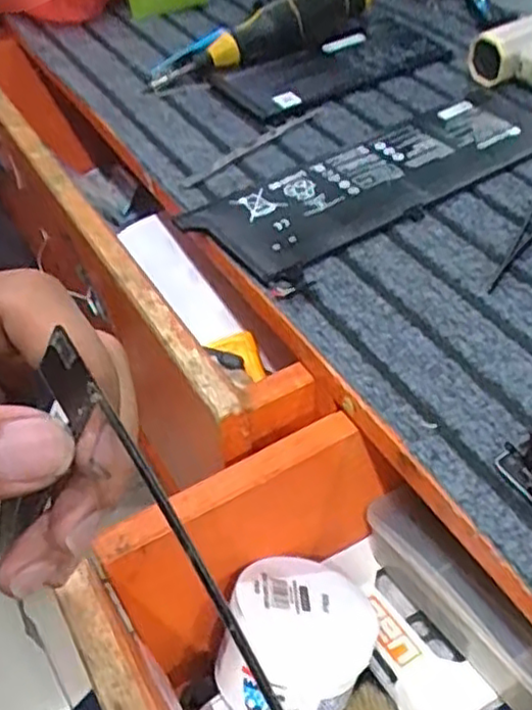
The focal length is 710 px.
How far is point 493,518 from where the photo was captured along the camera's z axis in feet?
0.97

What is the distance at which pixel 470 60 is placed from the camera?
57.2 centimetres

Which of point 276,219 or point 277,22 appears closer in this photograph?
point 276,219

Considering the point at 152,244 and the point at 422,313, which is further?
the point at 152,244

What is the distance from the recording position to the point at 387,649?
0.38 meters

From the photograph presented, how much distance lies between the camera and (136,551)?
32.8 centimetres

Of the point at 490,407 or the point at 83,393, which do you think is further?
the point at 490,407

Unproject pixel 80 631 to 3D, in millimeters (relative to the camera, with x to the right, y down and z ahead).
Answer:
(-74, 110, 279)

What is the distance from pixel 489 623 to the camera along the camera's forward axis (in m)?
0.36

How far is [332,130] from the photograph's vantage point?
20.64 inches

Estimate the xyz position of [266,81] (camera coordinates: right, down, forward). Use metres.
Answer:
(0.000, -0.219, 0.584)

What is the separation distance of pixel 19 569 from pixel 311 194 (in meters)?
0.34

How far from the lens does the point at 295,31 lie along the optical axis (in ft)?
2.02

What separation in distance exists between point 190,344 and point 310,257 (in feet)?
0.30

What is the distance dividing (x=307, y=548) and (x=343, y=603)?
0.05m

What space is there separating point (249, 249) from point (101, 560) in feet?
0.64

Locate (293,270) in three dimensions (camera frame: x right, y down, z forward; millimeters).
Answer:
(16, -48, 411)

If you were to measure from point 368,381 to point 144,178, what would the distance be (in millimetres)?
259

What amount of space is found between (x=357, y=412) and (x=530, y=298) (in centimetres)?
12.1

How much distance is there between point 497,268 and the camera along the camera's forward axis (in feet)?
1.33

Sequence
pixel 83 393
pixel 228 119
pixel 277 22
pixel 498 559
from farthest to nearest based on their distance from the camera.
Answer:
pixel 277 22 → pixel 228 119 → pixel 498 559 → pixel 83 393

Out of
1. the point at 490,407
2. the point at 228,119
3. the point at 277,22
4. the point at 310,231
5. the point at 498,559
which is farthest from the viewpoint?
the point at 277,22

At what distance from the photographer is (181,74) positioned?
59.6cm
